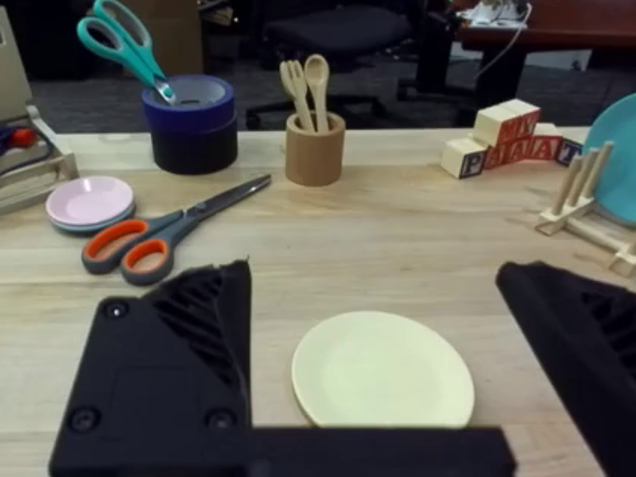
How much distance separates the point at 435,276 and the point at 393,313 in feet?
0.190

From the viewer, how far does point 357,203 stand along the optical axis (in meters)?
0.544

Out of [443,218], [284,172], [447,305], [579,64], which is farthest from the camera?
[579,64]

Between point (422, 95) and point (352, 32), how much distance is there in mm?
879

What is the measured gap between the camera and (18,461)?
30.3 centimetres

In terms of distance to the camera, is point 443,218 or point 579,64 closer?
point 443,218

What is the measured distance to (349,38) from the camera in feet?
6.642

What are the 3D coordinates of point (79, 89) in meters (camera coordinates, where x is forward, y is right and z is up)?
(2.865, -1.300, 0.813)

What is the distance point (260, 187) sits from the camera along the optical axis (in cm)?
55.2

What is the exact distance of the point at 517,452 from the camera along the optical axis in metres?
0.339

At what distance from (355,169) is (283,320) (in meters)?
0.240

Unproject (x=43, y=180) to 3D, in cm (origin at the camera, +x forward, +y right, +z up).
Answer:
(52.0, -27.4, 5.8)

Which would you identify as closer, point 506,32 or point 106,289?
point 106,289

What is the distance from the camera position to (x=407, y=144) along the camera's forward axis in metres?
0.651

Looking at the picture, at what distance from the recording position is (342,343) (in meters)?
0.392

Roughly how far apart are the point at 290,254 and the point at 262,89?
8.567ft

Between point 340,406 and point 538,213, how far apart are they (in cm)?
30.3

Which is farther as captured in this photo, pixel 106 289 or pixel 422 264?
pixel 422 264

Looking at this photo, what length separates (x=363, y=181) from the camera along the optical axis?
57.7cm

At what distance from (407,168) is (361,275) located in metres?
0.191

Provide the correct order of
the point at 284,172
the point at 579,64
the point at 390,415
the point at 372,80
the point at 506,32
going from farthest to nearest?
1. the point at 579,64
2. the point at 372,80
3. the point at 506,32
4. the point at 284,172
5. the point at 390,415

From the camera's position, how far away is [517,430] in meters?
0.351

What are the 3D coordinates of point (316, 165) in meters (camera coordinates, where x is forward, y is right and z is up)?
(0.551, -0.002, 0.073)
